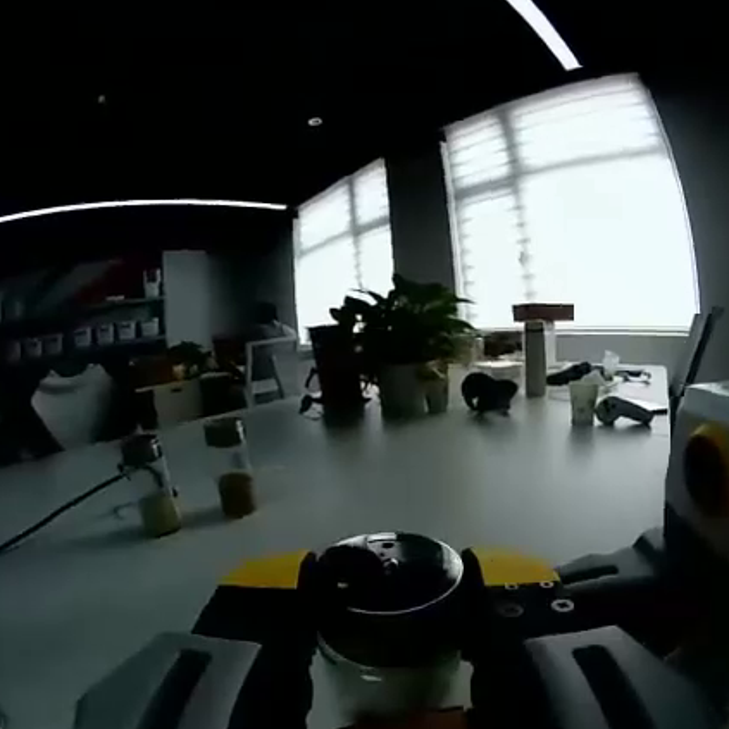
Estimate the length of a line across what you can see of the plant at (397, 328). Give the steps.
Physical size ≈ 29.2 cm
Edges: (359, 346), (461, 299)
Size in the image = √((461 − 359)² + (346 − 299)²) = 112 px
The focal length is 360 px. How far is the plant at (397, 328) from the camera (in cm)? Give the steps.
Distance from the camera = focal length × physical size ÷ size in the image = 360 × 29.2 ÷ 112 = 93.9 cm
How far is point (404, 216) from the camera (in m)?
2.79
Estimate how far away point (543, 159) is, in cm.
192.5
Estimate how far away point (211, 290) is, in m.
4.58
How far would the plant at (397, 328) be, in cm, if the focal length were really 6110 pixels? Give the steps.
Distance from the camera = focal length × physical size ÷ size in the image = 6110 × 29.2 ÷ 112 = 1593.0 cm
